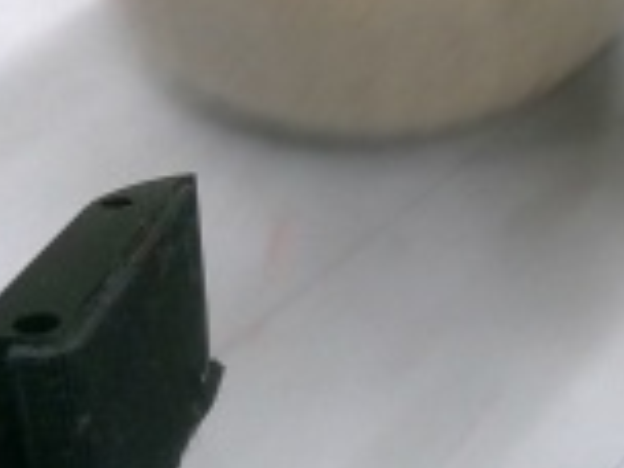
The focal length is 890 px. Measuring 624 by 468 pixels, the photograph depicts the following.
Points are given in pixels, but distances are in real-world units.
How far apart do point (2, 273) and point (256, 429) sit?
0.281 feet

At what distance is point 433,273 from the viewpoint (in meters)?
0.236

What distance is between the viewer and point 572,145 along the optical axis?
263 millimetres

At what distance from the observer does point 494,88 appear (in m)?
0.247

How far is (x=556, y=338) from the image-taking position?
8.66 inches

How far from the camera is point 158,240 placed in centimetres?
9.9

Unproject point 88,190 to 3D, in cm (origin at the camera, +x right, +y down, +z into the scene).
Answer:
(-6.3, -1.2, 26.5)

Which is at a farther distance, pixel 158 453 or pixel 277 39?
pixel 277 39

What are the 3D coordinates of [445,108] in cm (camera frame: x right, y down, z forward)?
(3.8, -3.4, 24.9)

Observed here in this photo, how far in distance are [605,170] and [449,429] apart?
0.322 feet

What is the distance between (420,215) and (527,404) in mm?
66

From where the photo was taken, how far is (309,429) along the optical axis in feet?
0.685

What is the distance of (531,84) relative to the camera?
252 millimetres

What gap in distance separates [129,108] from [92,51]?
1.27 inches

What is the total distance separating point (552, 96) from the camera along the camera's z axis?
278 millimetres

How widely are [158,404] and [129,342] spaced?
0.035 feet

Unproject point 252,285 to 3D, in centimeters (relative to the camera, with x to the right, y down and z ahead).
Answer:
(-1.5, 1.4, 23.8)

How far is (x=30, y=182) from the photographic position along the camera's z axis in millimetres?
268

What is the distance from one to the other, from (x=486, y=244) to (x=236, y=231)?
0.069m
